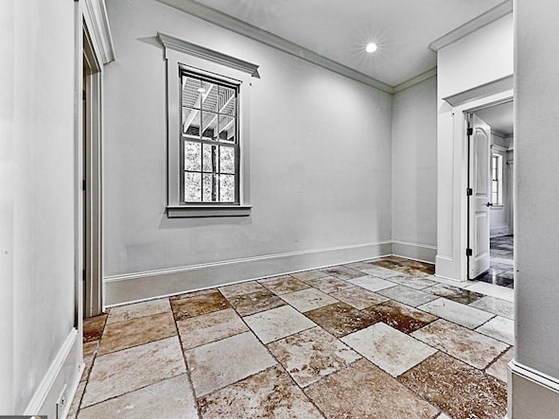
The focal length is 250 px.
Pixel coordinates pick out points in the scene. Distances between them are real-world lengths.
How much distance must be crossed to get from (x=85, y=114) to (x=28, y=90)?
1588mm

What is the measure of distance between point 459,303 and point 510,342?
2.46 ft

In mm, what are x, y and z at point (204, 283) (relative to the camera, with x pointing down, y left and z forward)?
(854, 864, 2902)

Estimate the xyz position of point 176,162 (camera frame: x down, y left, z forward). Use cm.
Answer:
(-52, 112, 274)

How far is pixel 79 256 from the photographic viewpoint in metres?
1.51

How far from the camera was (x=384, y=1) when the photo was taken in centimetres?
274

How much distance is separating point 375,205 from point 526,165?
3.53m

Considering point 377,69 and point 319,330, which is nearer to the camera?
point 319,330

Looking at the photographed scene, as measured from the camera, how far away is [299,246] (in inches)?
144

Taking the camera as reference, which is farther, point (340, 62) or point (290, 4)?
point (340, 62)

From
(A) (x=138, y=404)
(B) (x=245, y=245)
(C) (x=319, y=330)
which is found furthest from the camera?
(B) (x=245, y=245)

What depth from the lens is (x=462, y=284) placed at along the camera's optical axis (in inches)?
121

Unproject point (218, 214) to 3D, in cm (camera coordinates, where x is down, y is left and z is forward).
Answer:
(6, 73, 301)

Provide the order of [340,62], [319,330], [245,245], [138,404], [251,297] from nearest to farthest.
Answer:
1. [138,404]
2. [319,330]
3. [251,297]
4. [245,245]
5. [340,62]

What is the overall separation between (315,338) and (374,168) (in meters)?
3.46

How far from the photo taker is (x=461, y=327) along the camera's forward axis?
2000mm

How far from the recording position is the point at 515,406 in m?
1.07

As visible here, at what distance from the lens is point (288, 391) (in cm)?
133

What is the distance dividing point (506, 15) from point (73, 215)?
4445mm

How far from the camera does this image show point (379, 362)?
1.57 metres

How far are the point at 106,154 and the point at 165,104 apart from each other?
0.79 metres

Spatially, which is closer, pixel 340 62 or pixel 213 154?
pixel 213 154

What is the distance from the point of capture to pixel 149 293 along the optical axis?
2604mm
